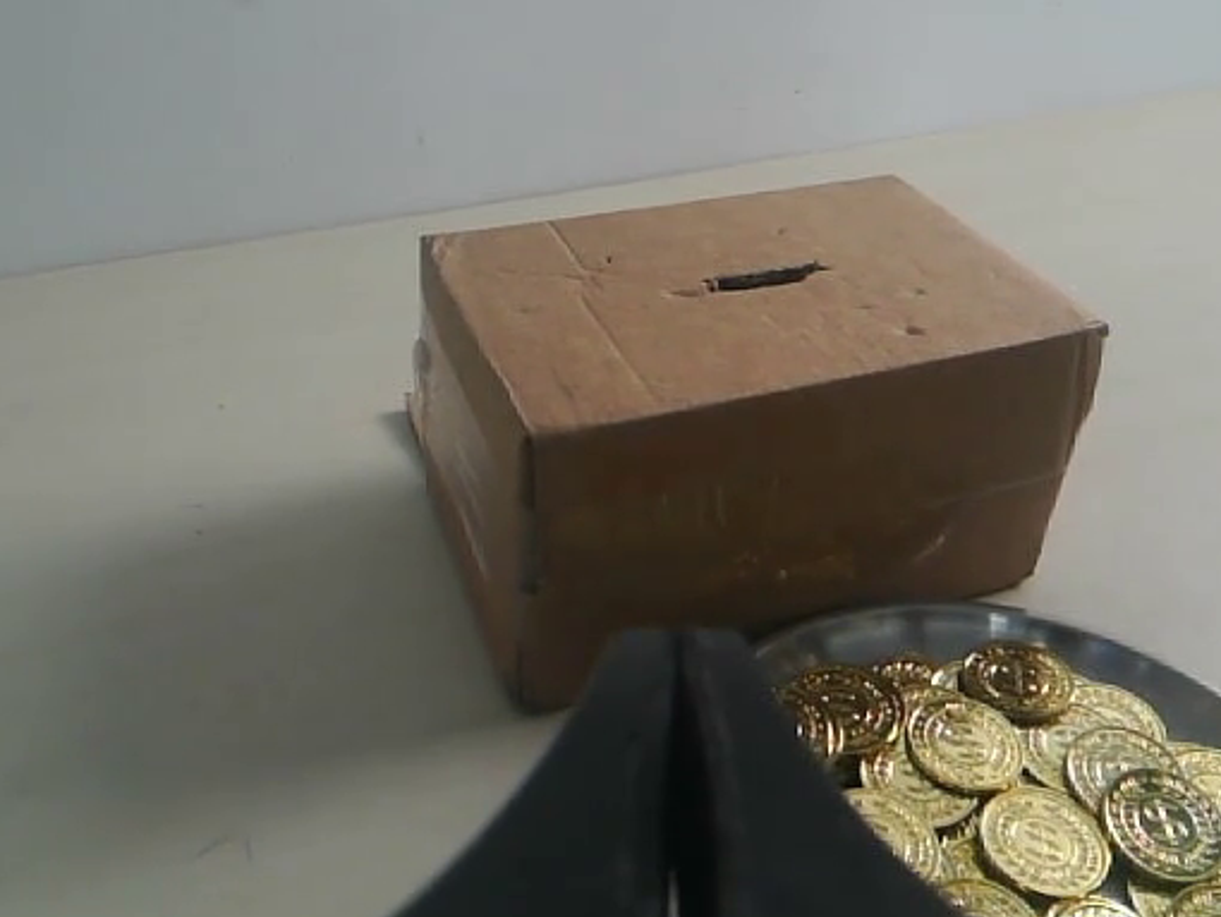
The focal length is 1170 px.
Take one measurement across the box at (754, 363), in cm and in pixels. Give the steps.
Real size ≈ 15.5 cm
Opposite edges: (715, 203), (817, 612)
Apparent size = √((817 − 715)² + (612 − 203)²) = 422 px
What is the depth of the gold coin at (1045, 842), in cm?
32.6
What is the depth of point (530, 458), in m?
0.312
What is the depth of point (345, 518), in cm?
44.6
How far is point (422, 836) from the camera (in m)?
0.329
